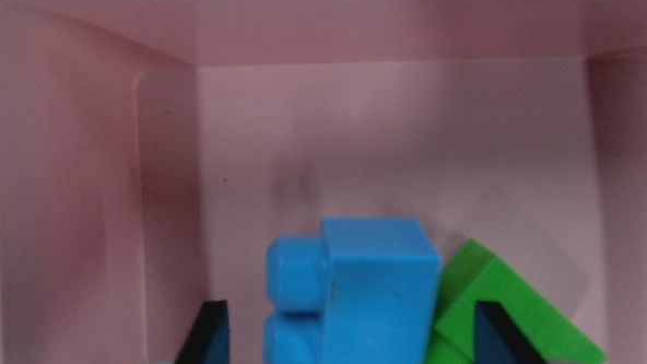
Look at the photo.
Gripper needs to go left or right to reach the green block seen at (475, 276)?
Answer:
right
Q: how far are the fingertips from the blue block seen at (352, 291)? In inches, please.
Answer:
0.3 in
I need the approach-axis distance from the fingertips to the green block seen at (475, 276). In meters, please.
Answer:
0.044 m
